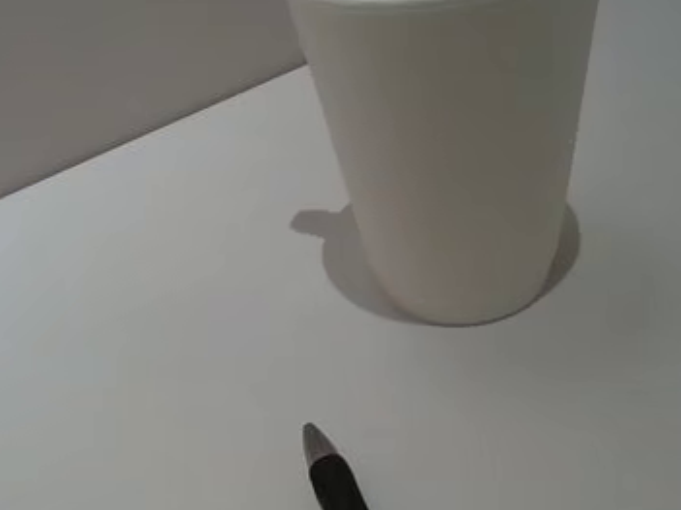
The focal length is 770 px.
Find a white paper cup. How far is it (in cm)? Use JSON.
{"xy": [451, 82], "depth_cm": 18.0}
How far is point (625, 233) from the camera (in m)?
0.28
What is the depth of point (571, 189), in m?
0.30
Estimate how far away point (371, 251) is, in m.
0.25
